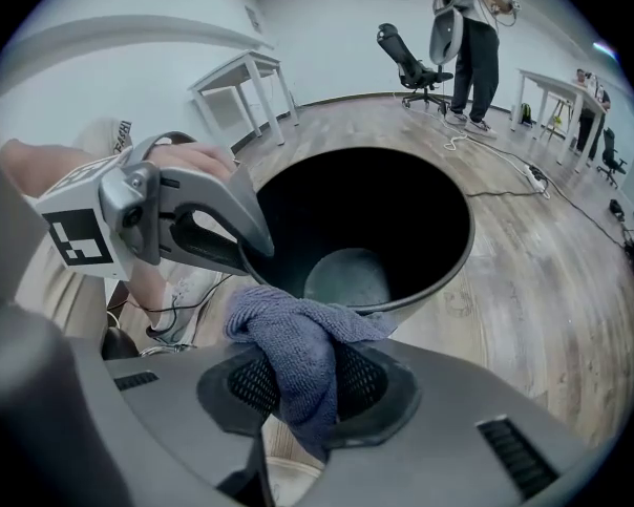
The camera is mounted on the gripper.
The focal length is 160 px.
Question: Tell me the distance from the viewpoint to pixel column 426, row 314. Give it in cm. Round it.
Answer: 27 centimetres.

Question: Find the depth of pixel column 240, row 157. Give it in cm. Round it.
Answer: 128 centimetres.

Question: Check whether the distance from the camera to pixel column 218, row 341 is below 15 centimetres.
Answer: No.

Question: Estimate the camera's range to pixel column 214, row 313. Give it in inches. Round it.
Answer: 15 inches.

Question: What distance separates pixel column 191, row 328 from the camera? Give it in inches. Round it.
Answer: 13 inches.

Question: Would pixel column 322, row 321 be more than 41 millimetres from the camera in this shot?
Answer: Yes.

